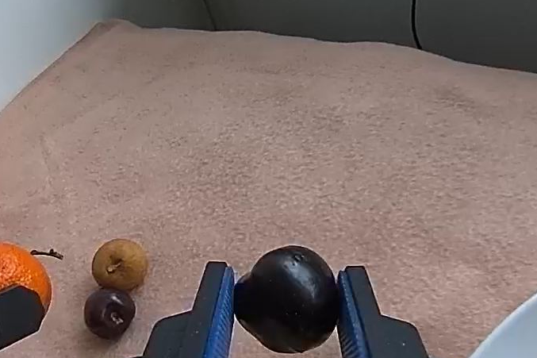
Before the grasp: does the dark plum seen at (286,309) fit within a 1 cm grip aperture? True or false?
False
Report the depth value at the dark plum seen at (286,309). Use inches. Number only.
4.3
